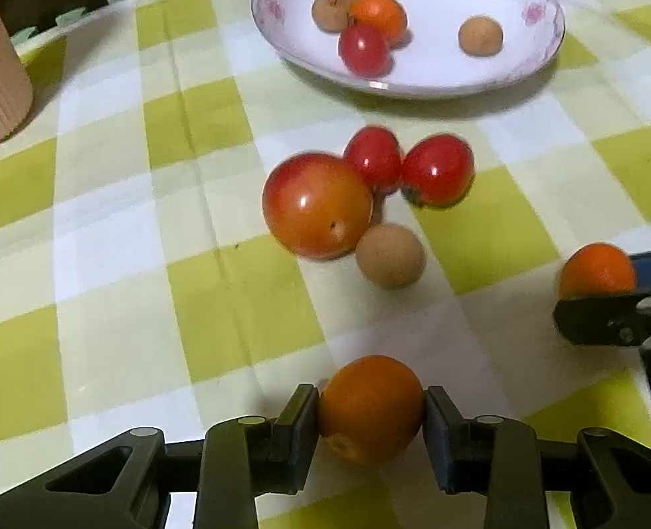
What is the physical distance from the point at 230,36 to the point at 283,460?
271 mm

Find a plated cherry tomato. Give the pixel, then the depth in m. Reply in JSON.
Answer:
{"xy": [363, 49], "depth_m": 0.239}

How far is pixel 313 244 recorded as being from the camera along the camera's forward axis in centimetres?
19.2

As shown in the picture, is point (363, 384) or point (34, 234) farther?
point (34, 234)

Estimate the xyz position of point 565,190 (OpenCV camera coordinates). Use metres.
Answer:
(0.117, -0.038, 0.223)

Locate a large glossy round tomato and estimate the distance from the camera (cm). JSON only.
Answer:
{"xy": [316, 205], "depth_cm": 18.5}

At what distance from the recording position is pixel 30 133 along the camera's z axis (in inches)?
10.24

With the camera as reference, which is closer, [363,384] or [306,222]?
[363,384]

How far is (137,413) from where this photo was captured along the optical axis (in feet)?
0.583

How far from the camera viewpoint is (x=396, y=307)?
0.649ft

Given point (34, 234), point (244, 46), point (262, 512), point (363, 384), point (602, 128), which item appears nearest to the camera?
point (363, 384)

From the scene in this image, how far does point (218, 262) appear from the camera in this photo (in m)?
0.211

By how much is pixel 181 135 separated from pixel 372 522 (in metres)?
0.206

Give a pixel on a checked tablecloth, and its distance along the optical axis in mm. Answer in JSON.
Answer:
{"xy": [108, 234], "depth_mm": 220}

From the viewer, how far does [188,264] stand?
0.211 metres

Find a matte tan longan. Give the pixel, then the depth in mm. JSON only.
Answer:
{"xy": [390, 254], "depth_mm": 190}

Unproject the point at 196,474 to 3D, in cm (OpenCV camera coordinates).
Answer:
(-2.8, 4.3, 9.5)

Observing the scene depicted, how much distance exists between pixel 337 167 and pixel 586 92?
0.580 feet

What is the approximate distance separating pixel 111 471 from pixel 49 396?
119 mm

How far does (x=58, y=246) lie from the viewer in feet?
0.714

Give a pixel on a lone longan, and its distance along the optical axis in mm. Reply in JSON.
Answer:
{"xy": [480, 34], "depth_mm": 247}

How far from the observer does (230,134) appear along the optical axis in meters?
0.248

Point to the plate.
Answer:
(507, 67)
